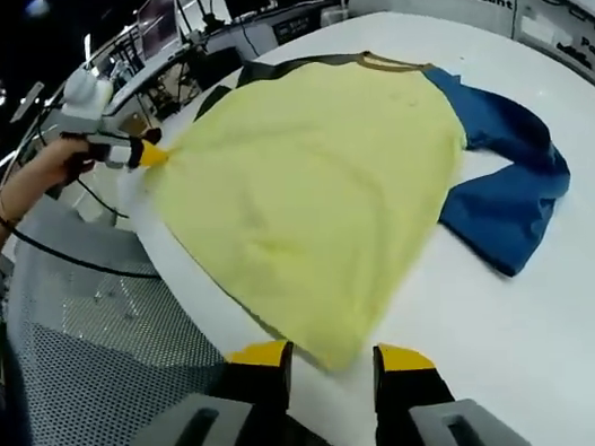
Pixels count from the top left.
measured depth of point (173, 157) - 32.2 centimeters
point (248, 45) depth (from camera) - 178.8 centimeters
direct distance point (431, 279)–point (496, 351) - 7.2 centimeters
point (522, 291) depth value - 10.8 centimeters
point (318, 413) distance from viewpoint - 11.5 centimeters
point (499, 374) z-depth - 8.7 centimeters
